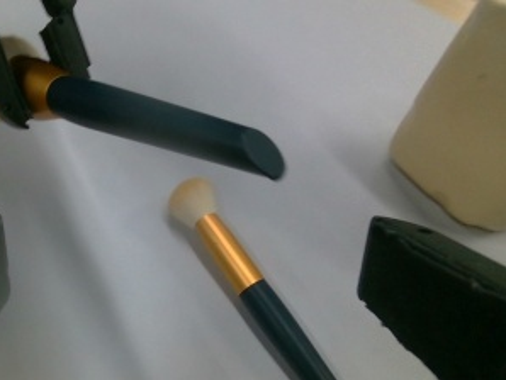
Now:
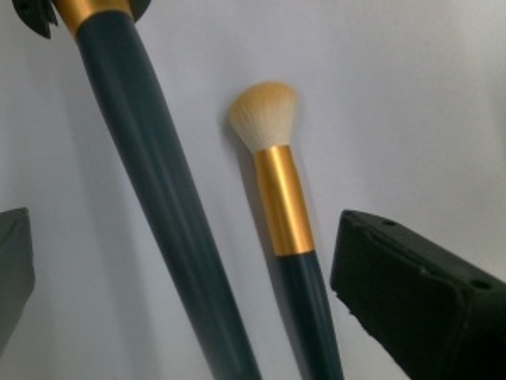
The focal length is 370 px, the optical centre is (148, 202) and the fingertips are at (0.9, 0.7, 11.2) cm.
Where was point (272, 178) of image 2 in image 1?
[212, 237]
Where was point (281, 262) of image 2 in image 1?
[243, 298]
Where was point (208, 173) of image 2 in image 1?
[167, 256]
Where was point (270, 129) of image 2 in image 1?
[198, 204]
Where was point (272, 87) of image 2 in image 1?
[190, 179]
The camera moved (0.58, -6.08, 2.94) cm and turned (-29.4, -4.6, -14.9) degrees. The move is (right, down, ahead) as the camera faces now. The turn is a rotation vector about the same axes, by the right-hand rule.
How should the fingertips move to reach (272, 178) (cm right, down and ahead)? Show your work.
Match in image 1: (212, 237)
Lens distortion: small
Corrected for the turn = (212, 237) rotated by (29.4, 4.6, 14.9) degrees = (264, 61)
Disparity in y = 61 - 178 = -117 px
Pixels from centre = 61 - 202 = -141 px
Depth = (focal length · move down - pixels from centre · move ahead) / disparity = (370 · (-6.08) - (-141) · 2.94) / (-117) = (-2249.6 - (-414.54)) / (-117) = -1835.06 / (-117) = 15.7 cm
Right of the camera = (x - centre x) · depth / focal length = (272 - 148) · 15.7 / 370 = 5.3 cm
Down from the camera = (y - centre y) · depth / focal length = (178 - 202) · 15.7 / 370 = -1.0 cm
Offset = (right, down, depth) - fingertips = (5.3, -1.0, 15.7) - (0.9, 0.7, 11.2) = (4.4, -1.7, 4.5) cm
Between the fingers? no
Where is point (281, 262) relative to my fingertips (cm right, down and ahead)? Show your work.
Match in image 1: (243, 298)
Lens distortion: small
Corrected for the turn = (243, 298) rotated by (29.4, 4.6, 14.9) degrees = (271, 132)
Disparity in y = 132 - 262 = -130 px
Pixels from centre = 132 - 202 = -70 px
Depth = (focal length · move down - pixels from centre · move ahead) / disparity = (370 · (-6.08) - (-70) · 2.94) / (-130) = (-2249.6 - (-205.8)) / (-130) = -2043.8 / (-130) = 15.7 cm
Right of the camera = (x - centre x) · depth / focal length = (281 - 148) · 15.7 / 370 = 5.6 cm
Down from the camera = (y - centre y) · depth / focal length = (262 - 202) · 15.7 / 370 = 2.5 cm
Offset = (right, down, depth) - fingertips = (5.6, 2.5, 15.7) - (0.9, 0.7, 11.2) = (4.7, 1.8, 4.5) cm
Between the fingers? no
